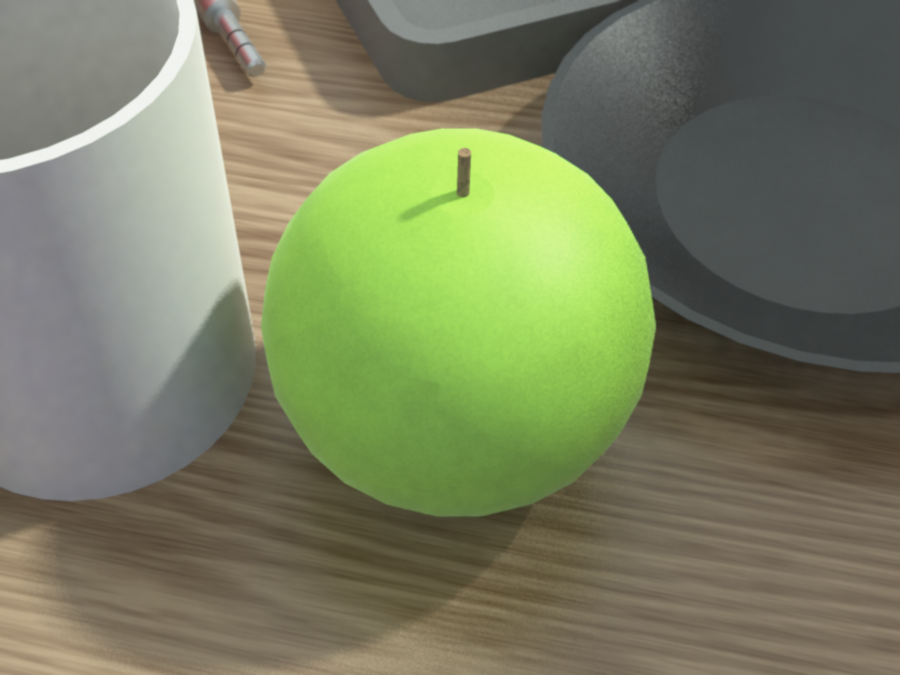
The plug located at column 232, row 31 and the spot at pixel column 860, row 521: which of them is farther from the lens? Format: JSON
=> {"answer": "plug located at column 232, row 31"}
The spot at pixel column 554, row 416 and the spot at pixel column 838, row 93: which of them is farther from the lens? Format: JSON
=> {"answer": "spot at pixel column 838, row 93"}
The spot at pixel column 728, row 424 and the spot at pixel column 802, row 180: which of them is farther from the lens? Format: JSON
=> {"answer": "spot at pixel column 802, row 180"}
